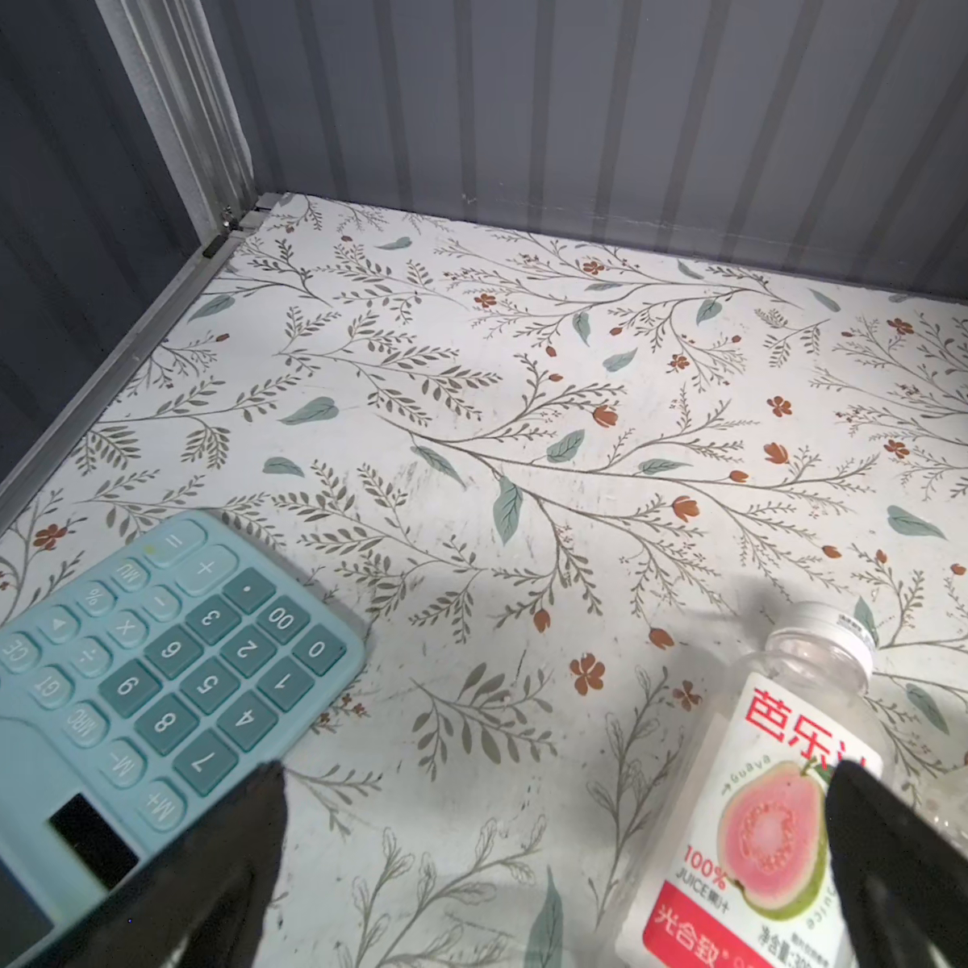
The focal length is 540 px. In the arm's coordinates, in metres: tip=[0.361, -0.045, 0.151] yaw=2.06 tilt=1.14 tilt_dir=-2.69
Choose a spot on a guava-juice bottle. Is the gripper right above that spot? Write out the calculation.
Guava-juice bottle: pixel (767, 805)
Going straight down, the gripper lands at: (520, 881)
Offset right in the picture ≈ 0.080 m
Offset up in the picture ≈ 0.015 m
Picture right, in the arm's axes = (cos(yaw), sin(yaw)) = (cos(2.06), sin(2.06)) = (-0.470, 0.883)
Picture up, in the arm's axes = (-sin(yaw), cos(yaw)) = (-0.883, -0.470)
Move = offset right × picture right + offset up × picture up = 0.080 × (-0.470, 0.883) + 0.015 × (-0.883, -0.470) = (-0.051, 0.064) m
New position = tip + move = (0.361, -0.045) + (-0.051, 0.064) = (0.310, 0.019) m
Distance to move = √((-0.051)² + 0.064²) = 0.082 m
Lined up (within 0.02 m)? 0.082 ≥ 0.02, so no
